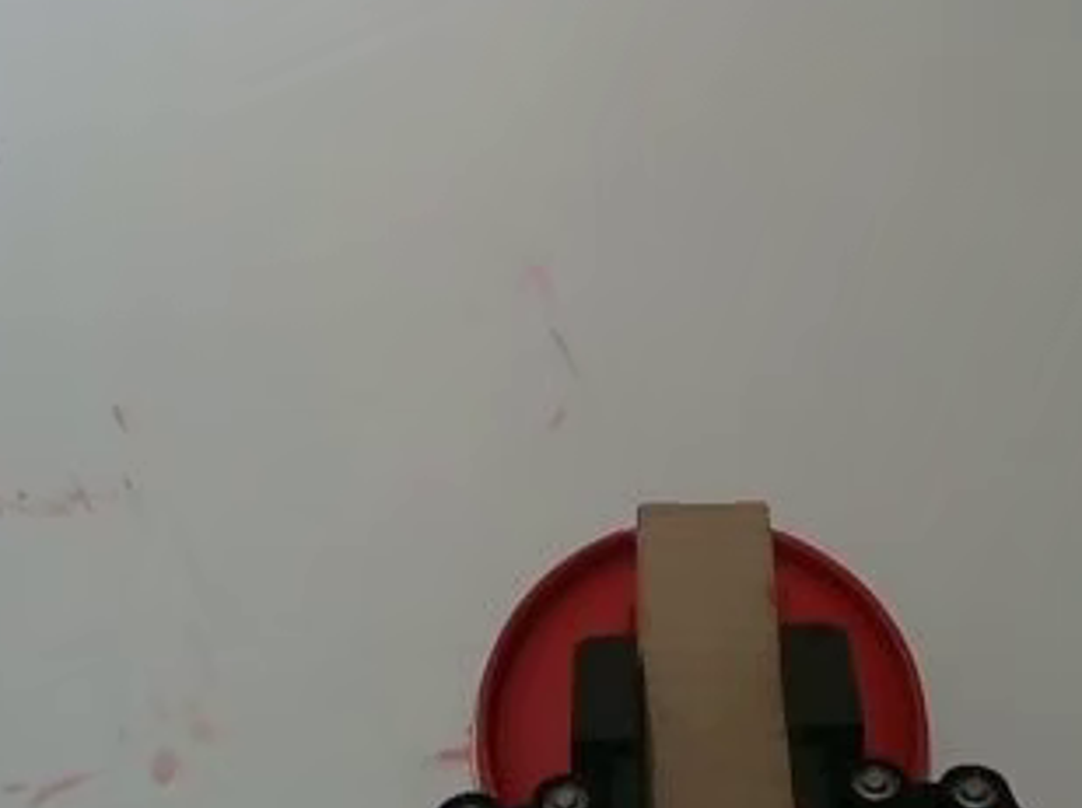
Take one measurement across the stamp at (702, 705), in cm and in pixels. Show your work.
Actual span ≈ 1.6 cm
Edge pixels: (645, 708), (781, 703)
Apparent span = sqrt((781 - 645)^2 + (708 - 703)^2) = 136 px
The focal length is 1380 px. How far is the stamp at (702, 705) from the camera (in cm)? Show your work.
Distance from the camera = focal length * actual span / apparent span = 1380 * 1.6 / 136 = 16.2 cm
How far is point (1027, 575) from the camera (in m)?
0.23
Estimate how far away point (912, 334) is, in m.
0.26
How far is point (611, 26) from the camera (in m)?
0.30
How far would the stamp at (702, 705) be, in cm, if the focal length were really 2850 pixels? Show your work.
Distance from the camera = focal length * actual span / apparent span = 2850 * 1.6 / 136 = 33.5 cm
